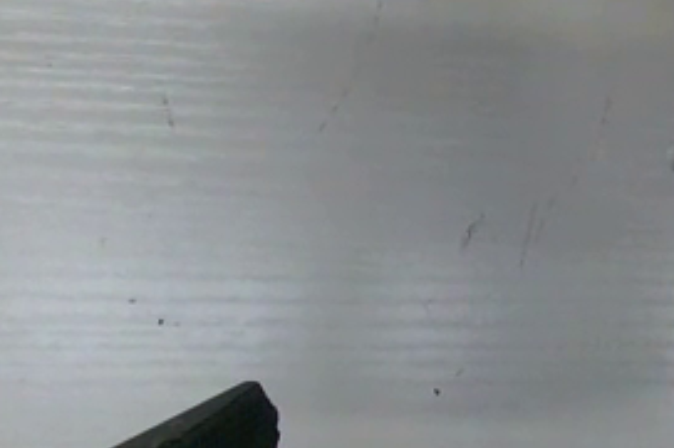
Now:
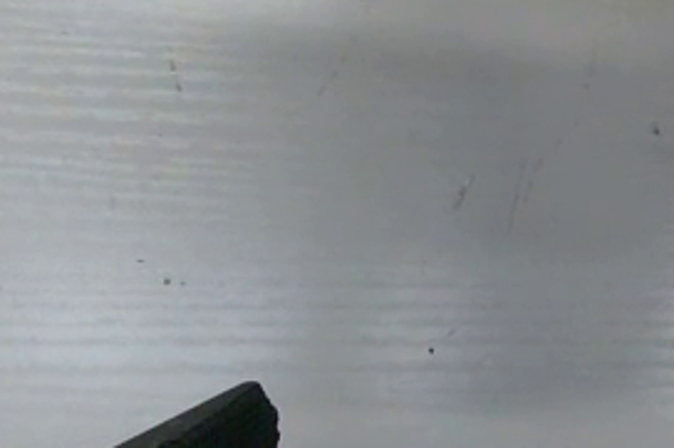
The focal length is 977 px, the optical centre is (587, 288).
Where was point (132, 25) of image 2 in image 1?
[121, 57]
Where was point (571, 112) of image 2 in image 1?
[586, 147]
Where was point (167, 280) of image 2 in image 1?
[160, 320]
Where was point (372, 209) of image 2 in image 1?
[376, 247]
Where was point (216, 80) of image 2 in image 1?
[211, 114]
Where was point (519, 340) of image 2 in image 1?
[528, 381]
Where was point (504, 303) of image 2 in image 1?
[513, 343]
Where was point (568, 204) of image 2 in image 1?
[582, 242]
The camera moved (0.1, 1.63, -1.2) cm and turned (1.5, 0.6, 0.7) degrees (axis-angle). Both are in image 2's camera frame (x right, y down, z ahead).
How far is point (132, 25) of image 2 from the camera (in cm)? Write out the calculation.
Same point in image 1: (121, 57)
Lens distortion: small
Without the rotation = (121, 57) rotated by (-1.5, -0.6, -0.7) degrees = (108, 89)
Parallax in y = 89 − 25 = 64 px
Pixels from centre = 89 − 288 = -199 px
Depth = (focal length × move down − pixels from centre × move ahead) / parallax = (977 × 1.63 − (-199) × (-1.2)) / 64 = (1592.51 − 238.8) / 64 = 1353.71 / 64 = 21.2 cm
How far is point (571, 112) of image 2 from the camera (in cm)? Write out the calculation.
Same point in image 1: (586, 147)
Lens distortion: small
Without the rotation = (586, 147) rotated by (-1.5, -0.6, -0.7) degrees = (574, 173)
Parallax in y = 173 − 112 = 61 px
Pixels from centre = 173 − 288 = -115 px
Depth = (focal length × move down − pixels from centre × move ahead) / parallax = (977 × 1.63 − (-115) × (-1.2)) / 61 = (1592.51 − 138) / 61 = 1454.51 / 61 = 23.8 cm
